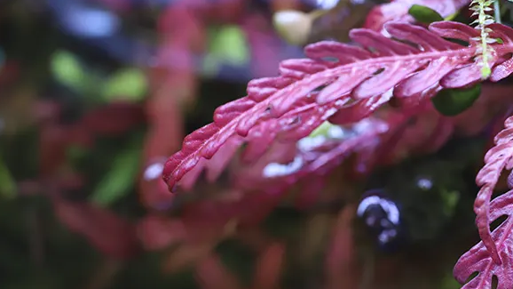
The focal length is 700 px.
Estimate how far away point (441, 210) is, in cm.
11.1
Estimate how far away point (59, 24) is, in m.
0.176
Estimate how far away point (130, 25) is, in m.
0.180
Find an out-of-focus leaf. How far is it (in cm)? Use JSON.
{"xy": [98, 227], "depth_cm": 15.1}
